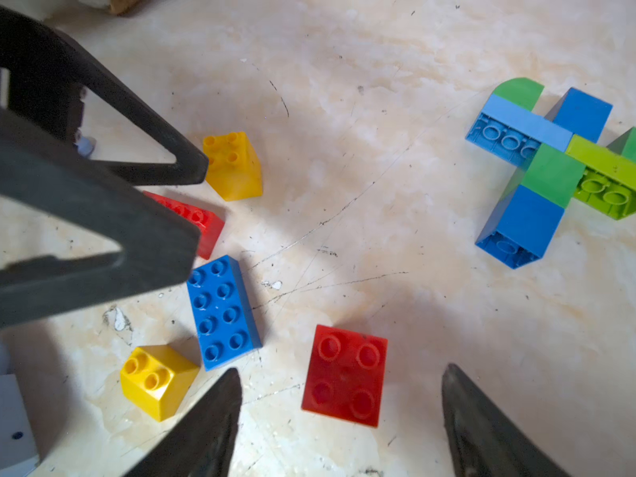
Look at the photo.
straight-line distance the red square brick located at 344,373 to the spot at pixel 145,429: 15.8 cm
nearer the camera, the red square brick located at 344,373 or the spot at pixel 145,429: the red square brick located at 344,373
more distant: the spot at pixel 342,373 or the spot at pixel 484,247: the spot at pixel 484,247
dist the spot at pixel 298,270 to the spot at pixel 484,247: 14.0 cm
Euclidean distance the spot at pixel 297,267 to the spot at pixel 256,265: 3.2 cm
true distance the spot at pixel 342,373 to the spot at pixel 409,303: 9.7 cm
